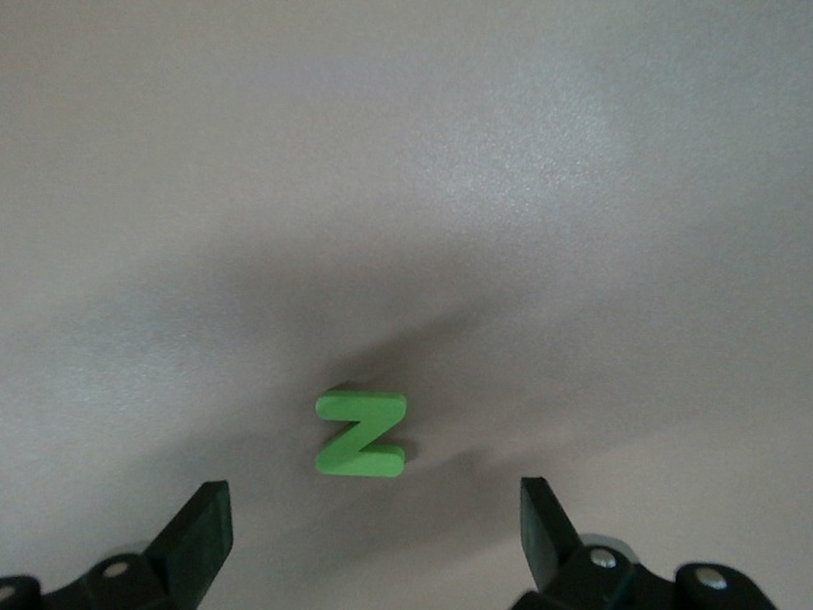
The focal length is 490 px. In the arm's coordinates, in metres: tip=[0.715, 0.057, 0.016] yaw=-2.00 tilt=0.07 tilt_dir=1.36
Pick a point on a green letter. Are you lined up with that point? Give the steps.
Green letter: pixel (348, 454)
Spot straight below the gripper: (381, 466)
Gap right in the picture ≈ -0.012 m
Gap up in the picture ≈ 0.004 m
Picture right, in the arm's axes = (cos(yaw), sin(yaw)) = (cos(-2.00), sin(-2.00)) = (-0.416, -0.909)
Picture up, in the arm's axes = (-sin(yaw), cos(yaw)) = (0.909, -0.416)
Move = gap right × picture right + gap up × picture up = -0.012 × (-0.416, -0.909) + 0.004 × (0.909, -0.416) = (0.009, 0.009) m
Target = tip + move = (0.715, 0.057) + (0.009, 0.009) = (0.724, 0.066) m
Length of the move = √(0.009² + 0.009²) = 0.013 m
Lined up (within 0.02 m)? 0.013 < 0.02, so yes
